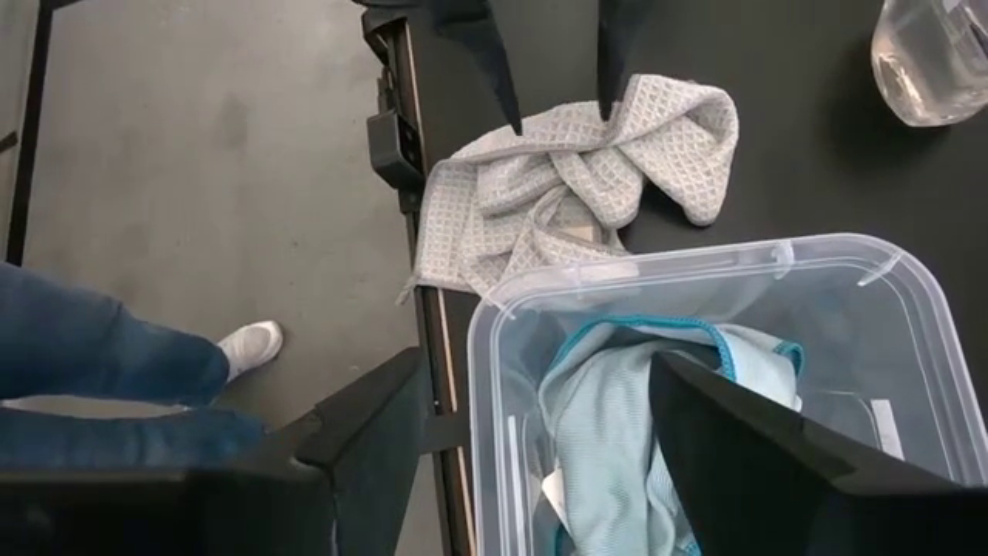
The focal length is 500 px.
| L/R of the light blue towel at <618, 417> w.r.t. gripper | Right. |
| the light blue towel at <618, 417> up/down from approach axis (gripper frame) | 93 millimetres down. |
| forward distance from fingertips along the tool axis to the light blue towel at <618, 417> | 110 millimetres. |
